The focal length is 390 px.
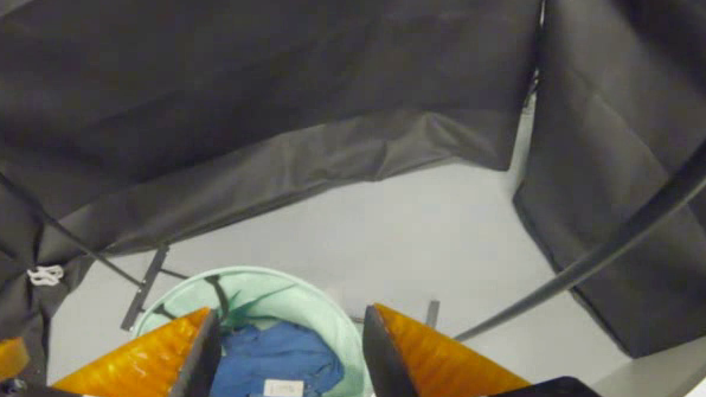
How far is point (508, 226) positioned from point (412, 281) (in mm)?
353

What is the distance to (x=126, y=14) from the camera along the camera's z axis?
528 millimetres

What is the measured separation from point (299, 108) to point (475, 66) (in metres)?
0.502

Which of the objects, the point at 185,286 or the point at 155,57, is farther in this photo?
the point at 155,57

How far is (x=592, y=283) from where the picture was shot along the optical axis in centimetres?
85.0

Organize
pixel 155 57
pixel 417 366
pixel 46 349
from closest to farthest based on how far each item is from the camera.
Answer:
1. pixel 417 366
2. pixel 155 57
3. pixel 46 349

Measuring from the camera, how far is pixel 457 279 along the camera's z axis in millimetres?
1001

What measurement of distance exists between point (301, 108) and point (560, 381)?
0.983 m

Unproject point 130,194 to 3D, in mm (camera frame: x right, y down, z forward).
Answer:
(-685, 0, 1034)

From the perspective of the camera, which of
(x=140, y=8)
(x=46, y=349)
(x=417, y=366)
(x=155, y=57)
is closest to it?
(x=417, y=366)

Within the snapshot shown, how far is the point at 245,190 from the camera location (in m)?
1.185

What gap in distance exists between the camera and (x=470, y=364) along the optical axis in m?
0.108

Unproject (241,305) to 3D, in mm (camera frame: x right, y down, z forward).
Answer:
(-200, 229, 660)

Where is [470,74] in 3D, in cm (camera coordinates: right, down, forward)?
(33.7, -37.6, 96.2)

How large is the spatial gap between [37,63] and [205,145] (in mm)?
527

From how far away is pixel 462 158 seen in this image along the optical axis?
120.5 cm

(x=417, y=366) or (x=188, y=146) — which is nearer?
(x=417, y=366)

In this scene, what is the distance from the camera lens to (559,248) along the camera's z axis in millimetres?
948

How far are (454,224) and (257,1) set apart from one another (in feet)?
2.844

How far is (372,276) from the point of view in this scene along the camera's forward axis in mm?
1042

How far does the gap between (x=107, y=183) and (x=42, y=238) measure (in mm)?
308

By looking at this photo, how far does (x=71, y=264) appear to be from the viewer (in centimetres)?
93.4

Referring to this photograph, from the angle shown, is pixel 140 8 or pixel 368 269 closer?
pixel 140 8
